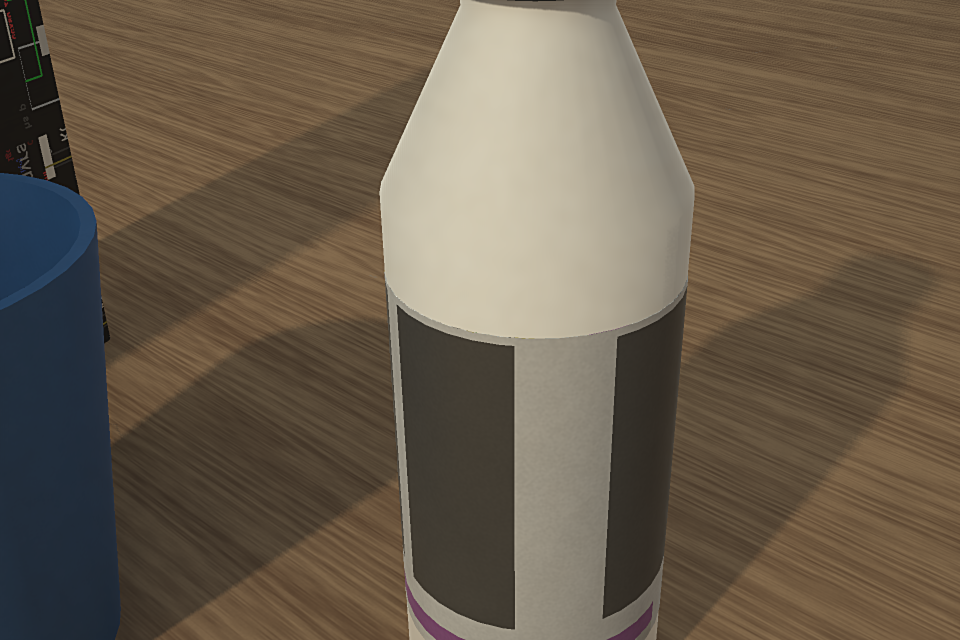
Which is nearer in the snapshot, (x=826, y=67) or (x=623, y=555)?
(x=623, y=555)

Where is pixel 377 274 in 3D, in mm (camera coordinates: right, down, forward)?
(-39, -17, 414)

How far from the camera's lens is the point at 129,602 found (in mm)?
262

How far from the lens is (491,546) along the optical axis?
20.3cm

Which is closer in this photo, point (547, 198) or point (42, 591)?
point (547, 198)

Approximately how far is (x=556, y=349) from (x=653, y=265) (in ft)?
0.070

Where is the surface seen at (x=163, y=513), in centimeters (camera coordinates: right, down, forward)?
(-8.5, 5.2, 29.1)

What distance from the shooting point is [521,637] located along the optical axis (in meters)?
0.212

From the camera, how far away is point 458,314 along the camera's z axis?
7.12 inches

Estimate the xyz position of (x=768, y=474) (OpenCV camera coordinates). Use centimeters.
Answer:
(8.1, 4.3, 30.1)

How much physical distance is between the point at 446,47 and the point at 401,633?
13.9 centimetres

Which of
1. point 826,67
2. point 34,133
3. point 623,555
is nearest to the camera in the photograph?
point 623,555

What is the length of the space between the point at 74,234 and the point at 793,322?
0.810ft

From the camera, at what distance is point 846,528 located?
28.1 centimetres

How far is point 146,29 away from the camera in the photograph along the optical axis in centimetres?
75.2

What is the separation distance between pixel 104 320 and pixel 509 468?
0.222 m

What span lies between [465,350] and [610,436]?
0.031 m

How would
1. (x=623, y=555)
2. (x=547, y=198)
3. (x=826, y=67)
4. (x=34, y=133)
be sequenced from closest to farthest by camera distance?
(x=547, y=198), (x=623, y=555), (x=34, y=133), (x=826, y=67)

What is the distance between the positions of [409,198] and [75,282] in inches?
2.65

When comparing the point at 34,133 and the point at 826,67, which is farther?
the point at 826,67

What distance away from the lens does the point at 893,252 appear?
423 mm

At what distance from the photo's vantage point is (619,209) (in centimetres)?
17.3

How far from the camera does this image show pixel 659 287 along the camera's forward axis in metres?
0.184
